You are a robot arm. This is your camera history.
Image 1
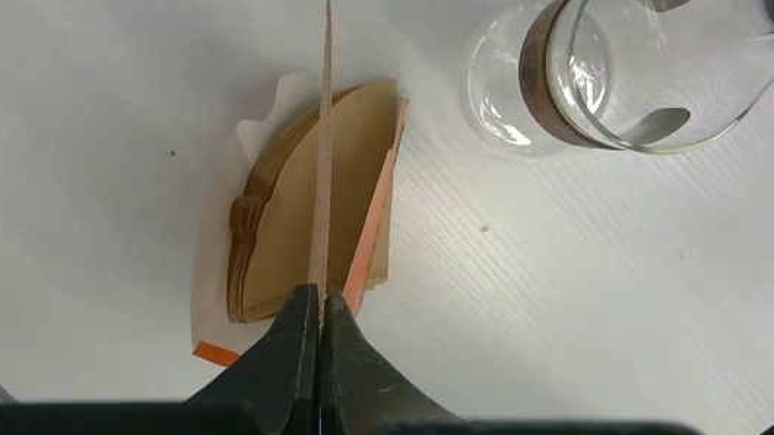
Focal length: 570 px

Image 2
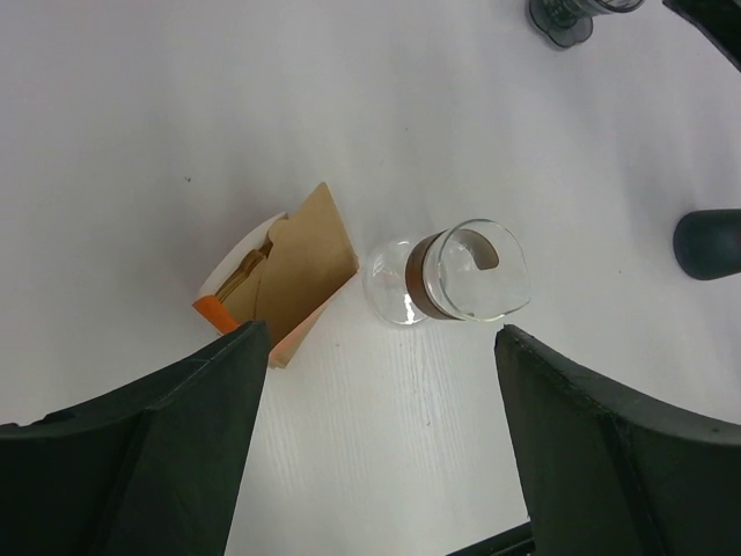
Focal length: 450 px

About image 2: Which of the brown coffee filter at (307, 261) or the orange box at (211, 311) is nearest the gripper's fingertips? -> orange box
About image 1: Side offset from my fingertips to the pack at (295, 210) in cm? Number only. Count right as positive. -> -1.0
